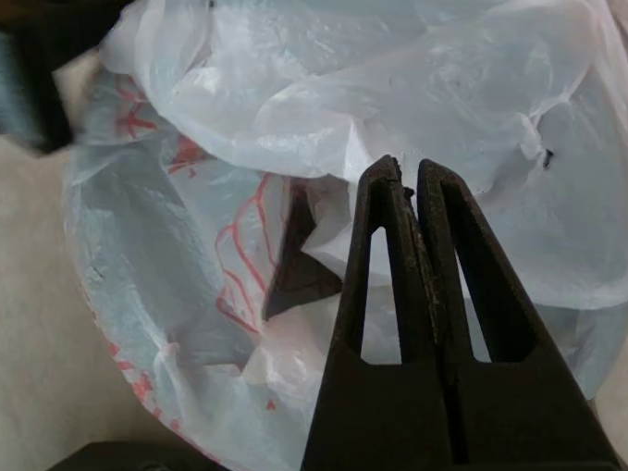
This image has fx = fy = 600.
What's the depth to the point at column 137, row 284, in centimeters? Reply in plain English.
The z-distance from the camera to the point at column 137, row 284 is 28.7 centimeters.

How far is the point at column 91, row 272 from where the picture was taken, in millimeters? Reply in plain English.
The camera sees the point at column 91, row 272 at a depth of 287 millimeters.

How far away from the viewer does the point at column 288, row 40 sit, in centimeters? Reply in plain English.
In this image, the depth of the point at column 288, row 40 is roughly 22.4 centimeters.

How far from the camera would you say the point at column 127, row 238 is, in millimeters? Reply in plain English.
From where the picture was taken, the point at column 127, row 238 is about 294 millimeters away.

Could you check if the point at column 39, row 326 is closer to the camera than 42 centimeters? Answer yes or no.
No

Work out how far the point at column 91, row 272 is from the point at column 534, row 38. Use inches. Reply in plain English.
The Euclidean distance from the point at column 91, row 272 to the point at column 534, row 38 measures 8.6 inches.

